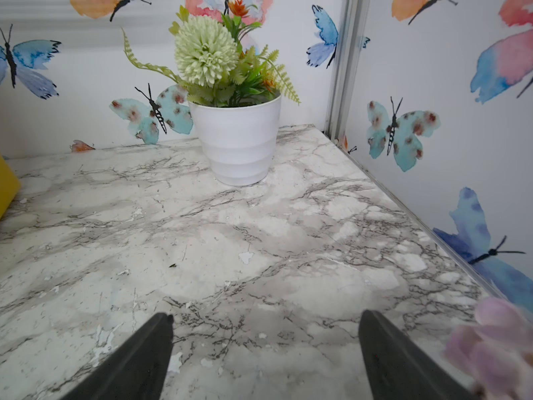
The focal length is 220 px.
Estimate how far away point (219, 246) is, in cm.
25.5
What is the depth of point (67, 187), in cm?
34.9
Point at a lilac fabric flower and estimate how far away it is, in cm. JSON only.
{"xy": [521, 353], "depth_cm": 8.7}
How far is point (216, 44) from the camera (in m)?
0.225
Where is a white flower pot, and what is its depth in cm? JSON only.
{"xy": [237, 138], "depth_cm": 28.1}
